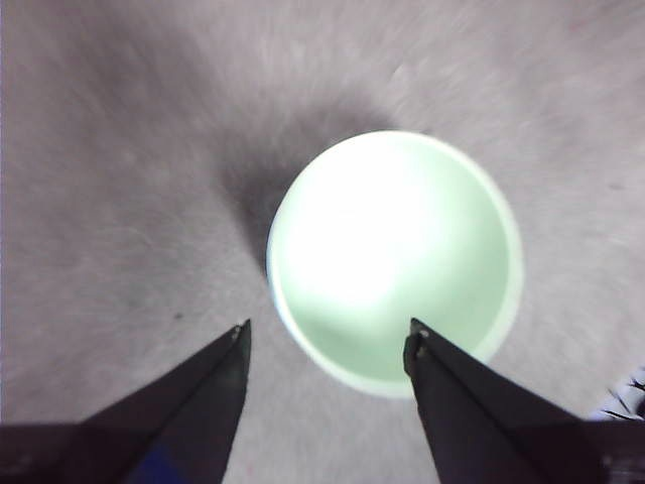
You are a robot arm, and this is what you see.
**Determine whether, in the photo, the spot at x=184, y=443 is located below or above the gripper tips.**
The spot at x=184, y=443 appears below the gripper tips in the photo.

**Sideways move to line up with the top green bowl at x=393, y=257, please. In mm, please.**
Estimate: 43 mm to the right.

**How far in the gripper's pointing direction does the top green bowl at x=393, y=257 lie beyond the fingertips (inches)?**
7.5 in forward.

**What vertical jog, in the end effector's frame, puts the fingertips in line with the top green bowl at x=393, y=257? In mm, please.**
Go 51 mm down.

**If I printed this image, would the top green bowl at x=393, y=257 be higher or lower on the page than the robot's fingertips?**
In the image, the top green bowl at x=393, y=257 appears higher than the robot's fingertips.

